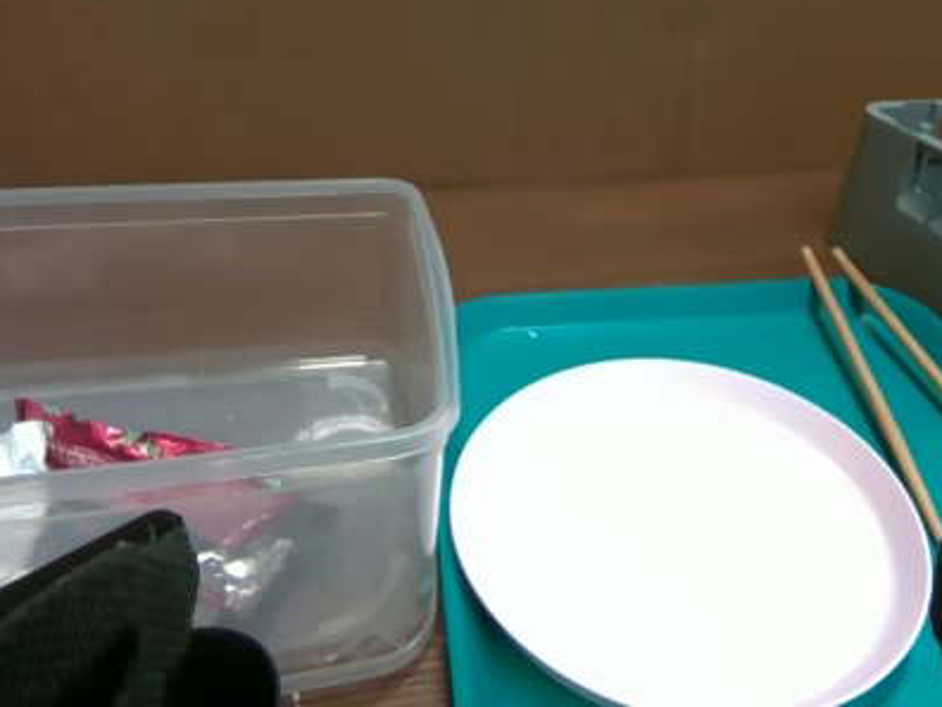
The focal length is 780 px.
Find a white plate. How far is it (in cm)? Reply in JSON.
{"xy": [695, 553], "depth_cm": 30.7}
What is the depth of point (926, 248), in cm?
49.3
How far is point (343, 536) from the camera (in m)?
0.216
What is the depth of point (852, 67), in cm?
67.0
